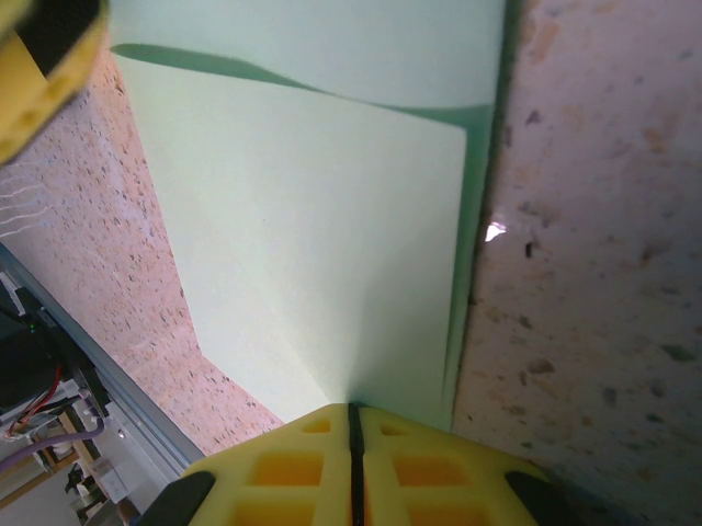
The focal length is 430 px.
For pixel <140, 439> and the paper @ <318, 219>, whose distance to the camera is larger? pixel <140, 439>
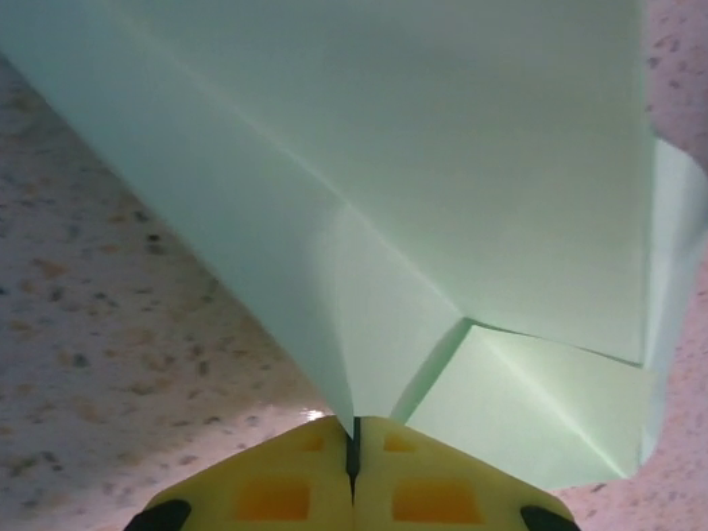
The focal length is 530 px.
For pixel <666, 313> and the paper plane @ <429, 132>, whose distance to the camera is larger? pixel <666, 313>
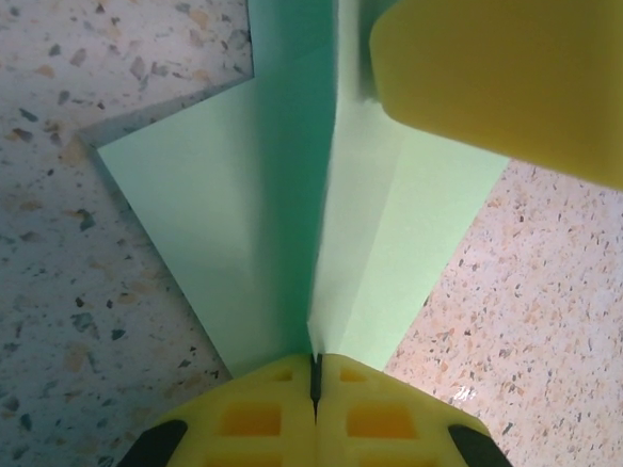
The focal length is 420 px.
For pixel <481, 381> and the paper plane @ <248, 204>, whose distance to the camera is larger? pixel <481, 381>
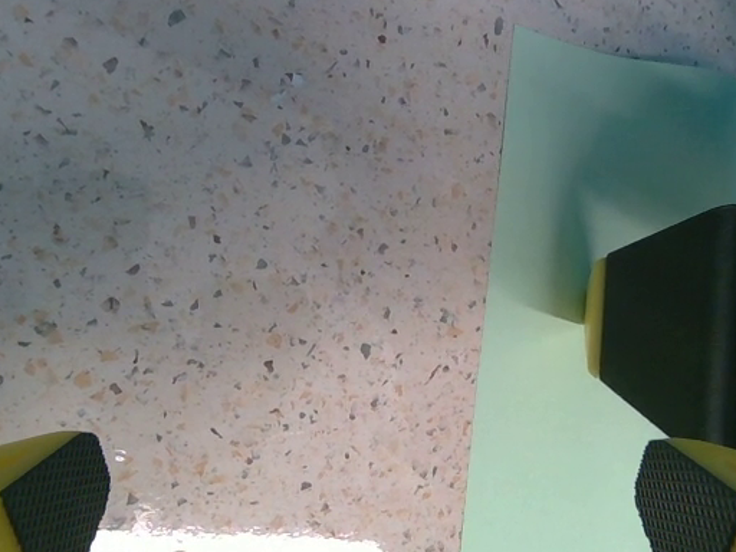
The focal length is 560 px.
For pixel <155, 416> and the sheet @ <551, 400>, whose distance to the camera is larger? the sheet @ <551, 400>
